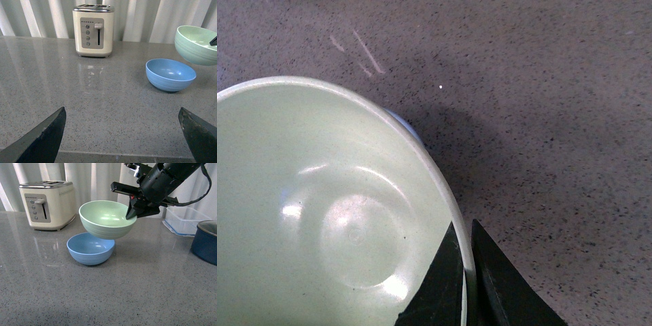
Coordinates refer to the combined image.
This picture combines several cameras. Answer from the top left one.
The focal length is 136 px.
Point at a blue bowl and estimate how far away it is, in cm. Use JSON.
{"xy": [170, 74], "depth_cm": 43.0}
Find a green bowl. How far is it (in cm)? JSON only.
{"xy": [196, 44], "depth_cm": 30.0}
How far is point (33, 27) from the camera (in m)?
0.767
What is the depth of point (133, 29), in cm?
75.8
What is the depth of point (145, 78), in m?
0.432
